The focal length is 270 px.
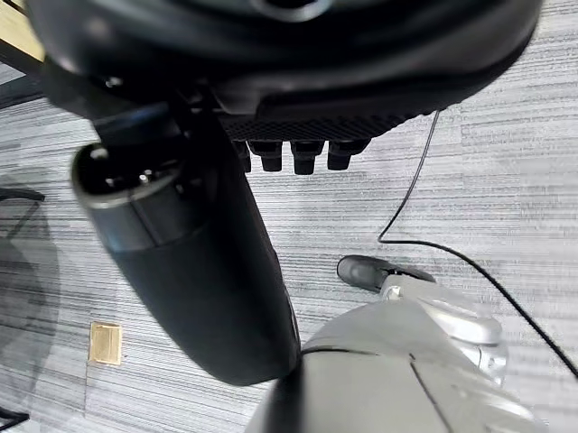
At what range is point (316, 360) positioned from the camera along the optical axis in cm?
12.3

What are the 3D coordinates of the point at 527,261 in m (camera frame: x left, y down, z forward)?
(-0.471, 0.071, 0.533)

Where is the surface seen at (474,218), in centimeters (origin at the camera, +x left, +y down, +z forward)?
(-38.6, -1.3, 56.3)

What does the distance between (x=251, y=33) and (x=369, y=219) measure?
60.6 centimetres

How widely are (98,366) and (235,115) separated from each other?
100.4cm

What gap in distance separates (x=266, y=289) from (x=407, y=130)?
2.130ft

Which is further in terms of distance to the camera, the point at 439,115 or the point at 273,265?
the point at 439,115

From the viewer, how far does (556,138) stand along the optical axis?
21.00 inches

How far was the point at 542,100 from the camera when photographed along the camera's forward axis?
54.5 cm

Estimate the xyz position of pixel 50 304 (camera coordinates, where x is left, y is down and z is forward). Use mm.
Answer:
(770, 257, 878)

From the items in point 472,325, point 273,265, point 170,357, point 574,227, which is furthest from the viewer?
point 170,357

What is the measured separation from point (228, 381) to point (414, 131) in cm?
65.6

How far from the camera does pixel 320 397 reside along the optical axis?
0.312ft

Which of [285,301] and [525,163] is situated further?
[525,163]

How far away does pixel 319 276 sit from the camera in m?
0.642

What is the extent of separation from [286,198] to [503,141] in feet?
1.562

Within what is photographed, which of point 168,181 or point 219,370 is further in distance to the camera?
point 219,370

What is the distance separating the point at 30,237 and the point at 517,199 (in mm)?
1425

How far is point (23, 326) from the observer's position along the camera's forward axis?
0.905 metres

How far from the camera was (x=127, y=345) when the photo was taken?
2.530 feet

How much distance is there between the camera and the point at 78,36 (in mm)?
45

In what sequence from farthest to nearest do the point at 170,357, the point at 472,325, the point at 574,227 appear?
the point at 170,357 > the point at 574,227 > the point at 472,325

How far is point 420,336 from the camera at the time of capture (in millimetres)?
181
